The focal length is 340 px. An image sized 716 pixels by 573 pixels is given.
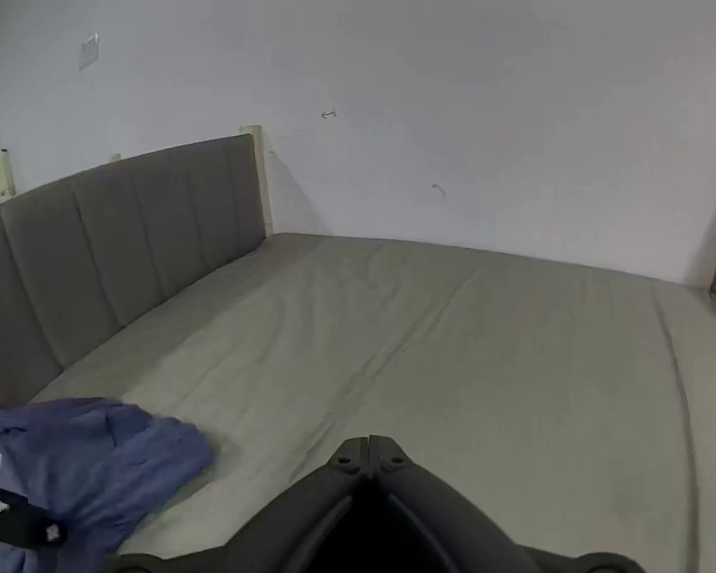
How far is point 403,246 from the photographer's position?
100.7 centimetres

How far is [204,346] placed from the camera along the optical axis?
0.596m

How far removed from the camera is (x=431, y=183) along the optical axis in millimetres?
960

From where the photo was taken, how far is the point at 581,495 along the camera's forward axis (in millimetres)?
289

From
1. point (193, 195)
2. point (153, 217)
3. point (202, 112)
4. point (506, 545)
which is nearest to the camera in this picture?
point (506, 545)

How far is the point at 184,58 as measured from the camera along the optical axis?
104.8 centimetres

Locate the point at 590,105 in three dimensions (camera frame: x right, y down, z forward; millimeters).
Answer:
(605, -482, 685)

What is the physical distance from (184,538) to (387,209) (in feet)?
3.178

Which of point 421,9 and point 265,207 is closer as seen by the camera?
point 421,9

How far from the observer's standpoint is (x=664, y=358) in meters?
0.469

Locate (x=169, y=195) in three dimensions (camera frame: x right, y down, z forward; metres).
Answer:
(-0.476, -0.233, 0.768)

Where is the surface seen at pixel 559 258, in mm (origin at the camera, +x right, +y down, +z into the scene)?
(595, -89, 899)

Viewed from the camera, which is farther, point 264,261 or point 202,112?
point 202,112

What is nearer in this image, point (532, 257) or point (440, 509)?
point (440, 509)

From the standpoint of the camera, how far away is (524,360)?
51.7cm

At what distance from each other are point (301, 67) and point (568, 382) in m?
1.089

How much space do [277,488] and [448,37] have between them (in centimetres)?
104.7

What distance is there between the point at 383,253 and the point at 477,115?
0.470m

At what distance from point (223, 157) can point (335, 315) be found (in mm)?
622

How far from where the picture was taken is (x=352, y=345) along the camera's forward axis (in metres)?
0.583

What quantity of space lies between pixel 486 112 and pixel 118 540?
1125 millimetres

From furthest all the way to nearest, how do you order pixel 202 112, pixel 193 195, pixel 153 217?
pixel 202 112
pixel 193 195
pixel 153 217

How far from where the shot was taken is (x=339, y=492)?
76mm
